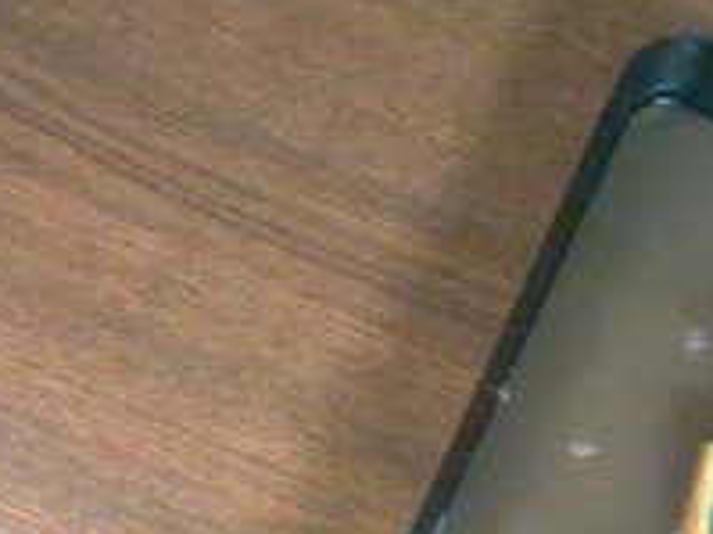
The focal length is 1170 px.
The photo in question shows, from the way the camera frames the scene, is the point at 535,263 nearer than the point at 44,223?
Yes

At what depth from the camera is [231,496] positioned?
0.373 m

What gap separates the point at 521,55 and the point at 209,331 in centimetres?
14.1

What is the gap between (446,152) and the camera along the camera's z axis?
0.399 m

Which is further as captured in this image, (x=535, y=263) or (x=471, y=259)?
(x=471, y=259)

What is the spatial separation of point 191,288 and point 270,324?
0.089ft

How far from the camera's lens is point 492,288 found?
0.387 m

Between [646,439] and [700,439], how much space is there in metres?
0.018

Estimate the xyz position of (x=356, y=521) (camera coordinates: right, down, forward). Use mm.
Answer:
(1, 80, 370)

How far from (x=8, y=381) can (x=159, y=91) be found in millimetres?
104

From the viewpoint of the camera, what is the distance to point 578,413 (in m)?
0.372

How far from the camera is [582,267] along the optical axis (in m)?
0.385

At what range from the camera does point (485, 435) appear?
37.3cm

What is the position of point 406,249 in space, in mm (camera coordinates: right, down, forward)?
(18, -6, 391)

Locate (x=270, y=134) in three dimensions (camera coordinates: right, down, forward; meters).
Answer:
(-0.026, -0.043, 0.402)

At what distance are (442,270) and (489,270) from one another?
0.015m

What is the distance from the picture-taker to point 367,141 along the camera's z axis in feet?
1.317

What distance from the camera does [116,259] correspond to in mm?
393

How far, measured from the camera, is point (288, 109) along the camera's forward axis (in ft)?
1.328

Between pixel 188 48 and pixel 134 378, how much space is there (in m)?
0.111
